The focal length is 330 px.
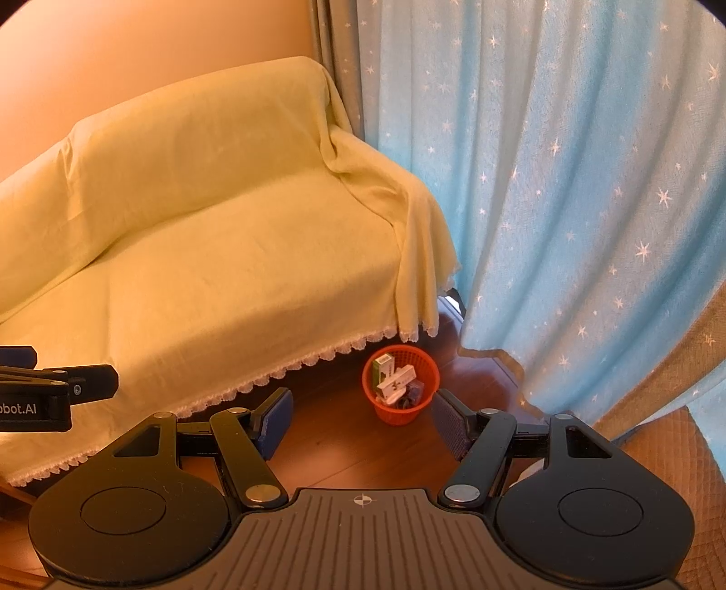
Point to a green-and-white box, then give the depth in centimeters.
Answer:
(382, 369), 95.6 centimeters

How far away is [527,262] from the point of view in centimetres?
71.9

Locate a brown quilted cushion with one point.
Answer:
[672, 454]

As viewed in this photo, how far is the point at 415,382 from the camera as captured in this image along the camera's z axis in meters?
0.980

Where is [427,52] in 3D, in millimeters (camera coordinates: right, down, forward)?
(196, -637, 657)

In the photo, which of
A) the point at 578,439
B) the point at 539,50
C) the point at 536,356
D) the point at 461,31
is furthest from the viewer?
the point at 536,356

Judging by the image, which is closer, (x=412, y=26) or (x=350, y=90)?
(x=412, y=26)

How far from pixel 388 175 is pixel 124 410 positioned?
0.915 meters

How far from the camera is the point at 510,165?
64.7 centimetres

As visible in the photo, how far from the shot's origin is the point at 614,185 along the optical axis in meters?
0.474

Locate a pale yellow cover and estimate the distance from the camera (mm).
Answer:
(218,254), 866 mm

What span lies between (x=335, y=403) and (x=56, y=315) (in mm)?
930

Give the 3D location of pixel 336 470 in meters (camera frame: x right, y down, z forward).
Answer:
(-0.040, 0.490, 0.949)

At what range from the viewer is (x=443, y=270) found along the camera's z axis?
3.046ft

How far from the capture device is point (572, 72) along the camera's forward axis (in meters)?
0.388

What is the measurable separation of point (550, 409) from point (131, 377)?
112.2 centimetres

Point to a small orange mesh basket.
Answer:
[418,409]

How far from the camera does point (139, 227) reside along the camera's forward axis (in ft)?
2.941

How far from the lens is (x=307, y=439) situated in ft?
3.313

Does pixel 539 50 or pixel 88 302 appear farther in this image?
pixel 88 302

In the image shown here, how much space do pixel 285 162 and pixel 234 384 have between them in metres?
0.706
